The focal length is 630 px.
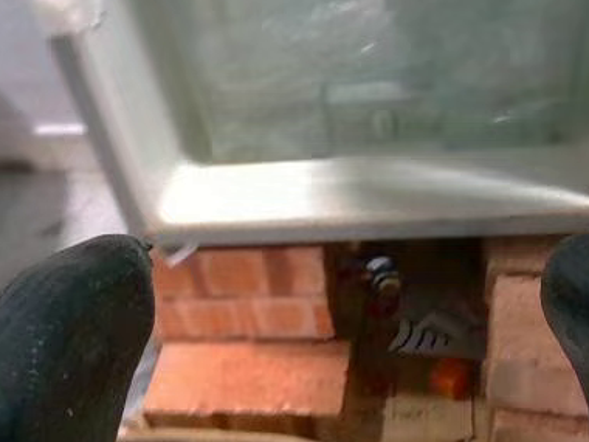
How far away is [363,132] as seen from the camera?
1.931 ft

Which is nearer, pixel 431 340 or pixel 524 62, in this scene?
pixel 524 62

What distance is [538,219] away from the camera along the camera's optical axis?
0.51 metres

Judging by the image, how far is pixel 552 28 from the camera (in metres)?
0.50

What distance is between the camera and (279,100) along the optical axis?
0.58 metres

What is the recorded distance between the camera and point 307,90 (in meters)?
0.57

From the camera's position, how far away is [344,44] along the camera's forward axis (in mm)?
535

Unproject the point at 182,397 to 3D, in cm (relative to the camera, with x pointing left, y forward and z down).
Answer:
(11.6, 65.2, 18.3)

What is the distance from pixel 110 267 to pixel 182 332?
628 mm

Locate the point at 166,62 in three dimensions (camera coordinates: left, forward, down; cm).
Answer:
(11.3, 56.6, -13.9)

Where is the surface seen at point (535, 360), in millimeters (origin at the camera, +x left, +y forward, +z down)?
(-180, 465, 105)

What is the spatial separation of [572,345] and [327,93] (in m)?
0.50

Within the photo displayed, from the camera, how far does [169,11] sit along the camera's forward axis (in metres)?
0.54

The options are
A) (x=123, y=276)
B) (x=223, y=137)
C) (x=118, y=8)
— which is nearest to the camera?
(x=123, y=276)

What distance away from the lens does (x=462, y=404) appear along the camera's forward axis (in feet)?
2.13

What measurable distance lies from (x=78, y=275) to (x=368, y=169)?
1.691 ft

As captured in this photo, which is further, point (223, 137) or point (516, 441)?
point (223, 137)

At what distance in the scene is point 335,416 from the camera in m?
0.61

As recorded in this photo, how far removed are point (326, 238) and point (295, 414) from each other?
0.607 feet

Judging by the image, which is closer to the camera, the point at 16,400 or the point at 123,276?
the point at 16,400

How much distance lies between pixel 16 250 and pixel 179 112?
0.53 meters

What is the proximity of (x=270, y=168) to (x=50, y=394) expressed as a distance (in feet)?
1.81

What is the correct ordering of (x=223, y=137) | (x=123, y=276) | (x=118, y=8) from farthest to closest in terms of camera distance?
(x=223, y=137) > (x=118, y=8) > (x=123, y=276)
